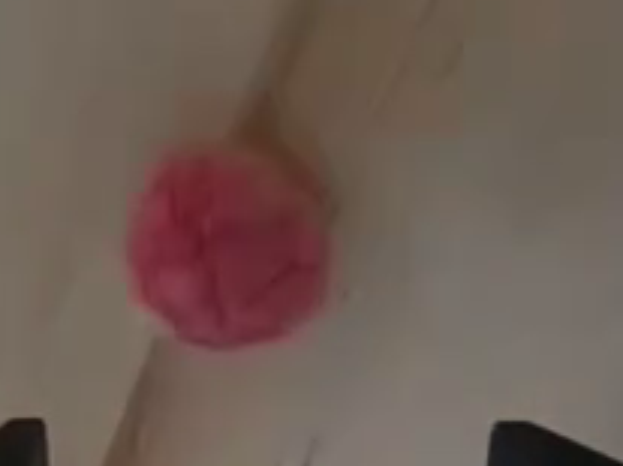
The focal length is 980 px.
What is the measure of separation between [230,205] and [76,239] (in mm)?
34

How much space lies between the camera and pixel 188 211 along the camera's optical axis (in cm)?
13.0

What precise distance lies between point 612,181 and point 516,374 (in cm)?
3.3

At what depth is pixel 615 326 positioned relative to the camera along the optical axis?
14.5cm

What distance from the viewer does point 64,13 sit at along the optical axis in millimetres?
136

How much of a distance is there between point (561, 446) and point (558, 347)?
0.05 meters

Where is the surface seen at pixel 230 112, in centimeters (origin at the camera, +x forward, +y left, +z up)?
(14.0, 1.2, 1.7)

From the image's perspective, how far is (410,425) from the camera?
0.515 ft

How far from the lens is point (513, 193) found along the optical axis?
0.456 ft

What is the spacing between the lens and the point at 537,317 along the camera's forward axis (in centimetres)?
14.6

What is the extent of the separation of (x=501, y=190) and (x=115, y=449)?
0.08m

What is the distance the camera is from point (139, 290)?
13.1 centimetres

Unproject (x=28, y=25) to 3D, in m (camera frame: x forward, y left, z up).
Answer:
(0.138, 0.041, 0.030)

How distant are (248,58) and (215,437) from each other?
6.6 centimetres

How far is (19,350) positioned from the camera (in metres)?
0.16

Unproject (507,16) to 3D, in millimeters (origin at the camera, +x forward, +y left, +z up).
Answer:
(129, -24, 27)

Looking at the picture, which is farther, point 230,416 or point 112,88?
point 230,416

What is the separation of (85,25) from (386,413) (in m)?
0.07

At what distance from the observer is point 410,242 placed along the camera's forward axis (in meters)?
0.14
